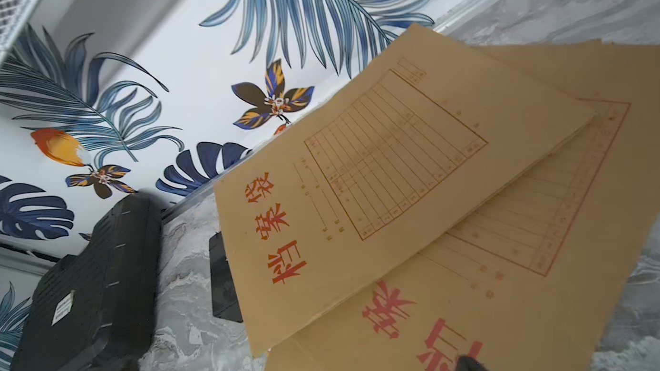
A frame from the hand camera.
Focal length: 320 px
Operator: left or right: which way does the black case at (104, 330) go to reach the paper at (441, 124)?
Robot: right
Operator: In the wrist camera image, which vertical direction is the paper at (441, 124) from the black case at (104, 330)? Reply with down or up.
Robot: up
